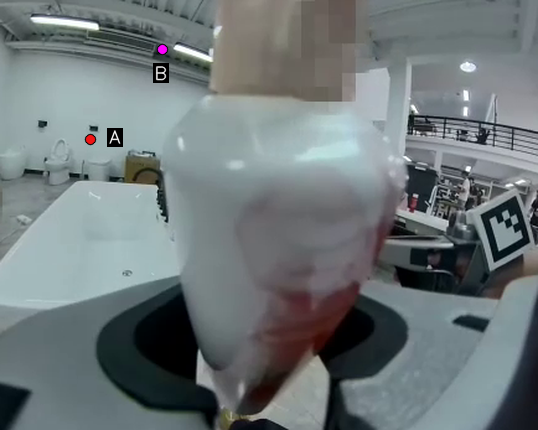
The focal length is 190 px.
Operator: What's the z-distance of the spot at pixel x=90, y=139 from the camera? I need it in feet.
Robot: approximately 8.6 ft
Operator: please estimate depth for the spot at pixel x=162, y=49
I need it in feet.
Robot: approximately 8.5 ft
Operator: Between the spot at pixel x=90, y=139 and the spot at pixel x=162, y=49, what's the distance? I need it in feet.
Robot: approximately 8.0 ft
